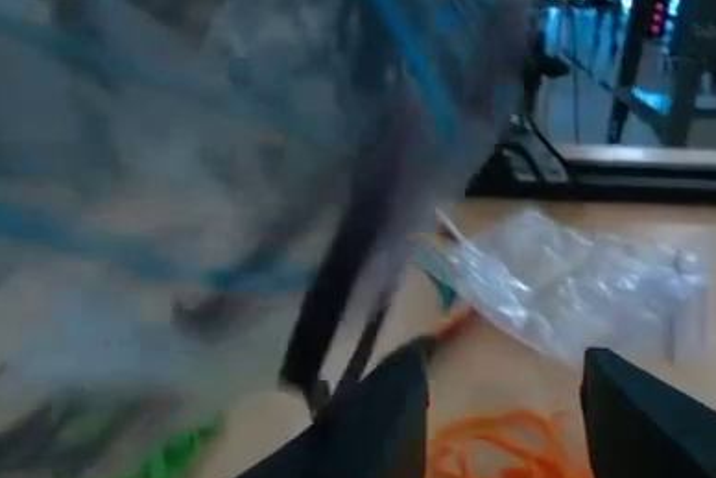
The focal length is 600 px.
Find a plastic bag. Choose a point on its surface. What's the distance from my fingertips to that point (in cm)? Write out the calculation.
Where the fingertips would meet: pixel (499, 374), depth ≈ 10.9 cm
Plastic bag: pixel (580, 290), depth ≈ 44.0 cm
Forward = object depth - fingertip depth = 44.0 - 10.9 = 33.1 cm
Right of the fingertips ≈ 9.2 cm
Down from the fingertips ≈ -0.5 cm
Total distance = sqrt(forward^2 + right^2 + down^2) = sqrt(33.1^2 + 9.2^2 + (-0.5)^2) = 34.4 cm
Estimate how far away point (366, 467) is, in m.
0.065
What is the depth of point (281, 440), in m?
0.304
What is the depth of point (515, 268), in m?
0.463
